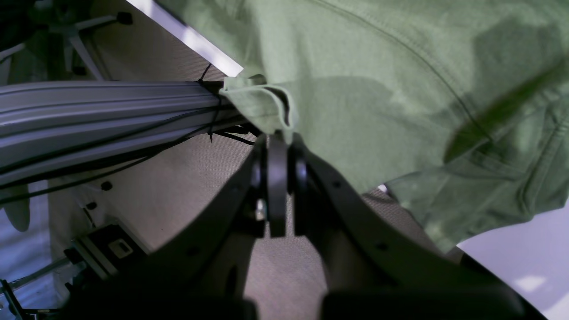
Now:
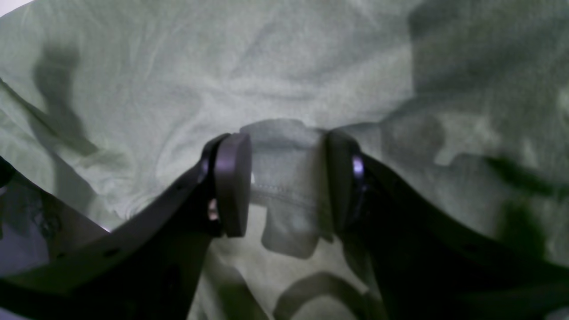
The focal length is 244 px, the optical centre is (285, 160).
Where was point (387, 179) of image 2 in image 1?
on the gripper
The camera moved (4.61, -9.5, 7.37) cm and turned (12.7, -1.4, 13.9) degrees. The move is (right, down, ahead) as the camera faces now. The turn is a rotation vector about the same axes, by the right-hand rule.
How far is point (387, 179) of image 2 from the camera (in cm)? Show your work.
Same point in image 1: it moves with the camera, so can't triangulate
Estimated depth ≈ 8.0 cm
